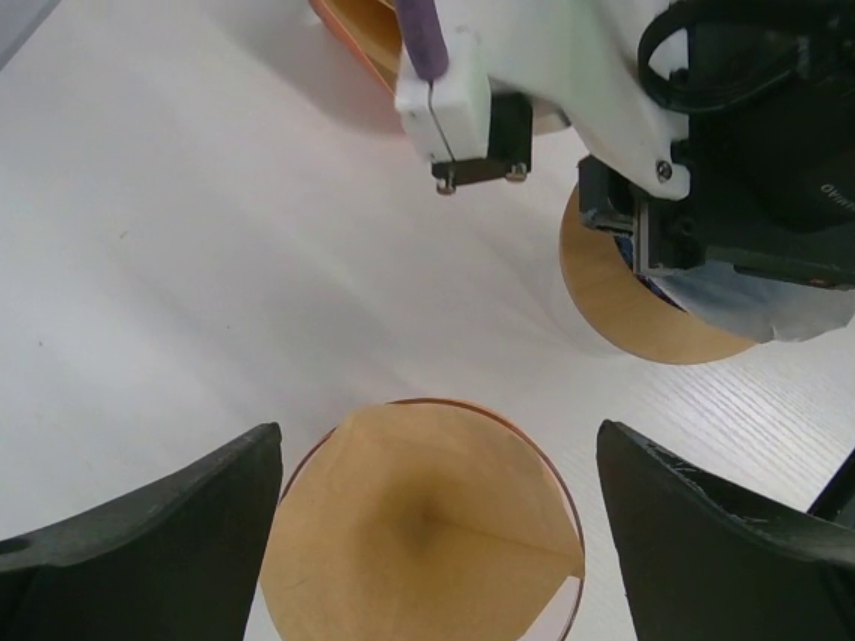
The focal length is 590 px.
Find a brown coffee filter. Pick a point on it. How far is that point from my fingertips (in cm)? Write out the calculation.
Where the fingertips would meet: pixel (438, 434), depth: about 14.9 cm
Brown coffee filter: pixel (648, 329), depth: about 28.3 cm
Ahead = object depth - fingertip depth = 28.3 - 14.9 = 13.4 cm
Right of the fingertips: about 10.0 cm
Down from the fingertips: about -3.5 cm
Straight-line distance = sqrt(ahead^2 + right^2 + down^2) = sqrt(13.4^2 + 10.0^2 + (-3.5)^2) = 17.1 cm
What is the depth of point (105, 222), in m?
0.46
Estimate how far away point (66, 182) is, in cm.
46.6
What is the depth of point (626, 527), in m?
0.13
